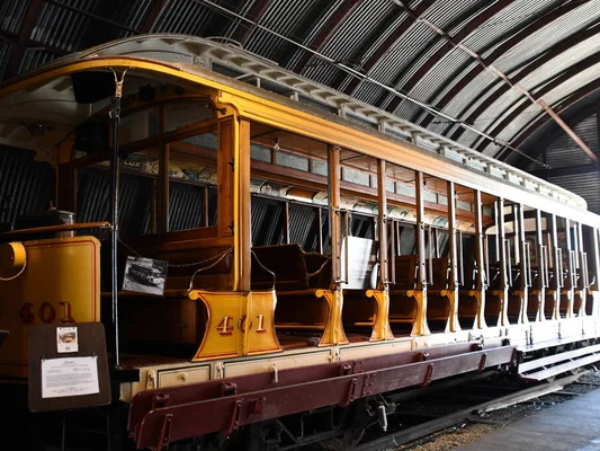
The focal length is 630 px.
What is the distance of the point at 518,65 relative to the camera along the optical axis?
1217 cm

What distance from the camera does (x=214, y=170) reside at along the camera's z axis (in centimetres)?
570

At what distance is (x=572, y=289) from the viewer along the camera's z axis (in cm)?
945

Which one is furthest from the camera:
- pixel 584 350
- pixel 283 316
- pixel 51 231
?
pixel 584 350

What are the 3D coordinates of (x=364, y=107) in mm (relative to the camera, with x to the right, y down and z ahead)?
(871, -1597, 8514)

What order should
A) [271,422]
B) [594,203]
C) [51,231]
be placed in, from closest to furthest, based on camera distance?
1. [51,231]
2. [271,422]
3. [594,203]

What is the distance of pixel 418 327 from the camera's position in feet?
19.1

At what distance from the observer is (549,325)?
857 centimetres

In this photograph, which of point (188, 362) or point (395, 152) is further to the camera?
point (395, 152)

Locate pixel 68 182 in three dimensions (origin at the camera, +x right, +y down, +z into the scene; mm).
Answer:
(-1947, -364, 5207)

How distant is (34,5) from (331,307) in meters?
3.92

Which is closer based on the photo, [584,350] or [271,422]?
[271,422]

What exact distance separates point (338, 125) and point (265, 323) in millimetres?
1741

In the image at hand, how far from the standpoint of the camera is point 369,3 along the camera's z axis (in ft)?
29.1

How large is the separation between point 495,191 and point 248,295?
14.6ft

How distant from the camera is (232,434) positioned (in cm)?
412

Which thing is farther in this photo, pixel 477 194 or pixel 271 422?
pixel 477 194

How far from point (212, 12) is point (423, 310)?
429cm

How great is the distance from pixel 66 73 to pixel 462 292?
4.79 m

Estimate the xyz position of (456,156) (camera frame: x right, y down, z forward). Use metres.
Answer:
(2.64, -1.17, 10.63)

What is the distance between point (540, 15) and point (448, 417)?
23.8 ft

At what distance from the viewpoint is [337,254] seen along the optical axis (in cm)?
471

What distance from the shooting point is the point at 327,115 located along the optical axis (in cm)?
485
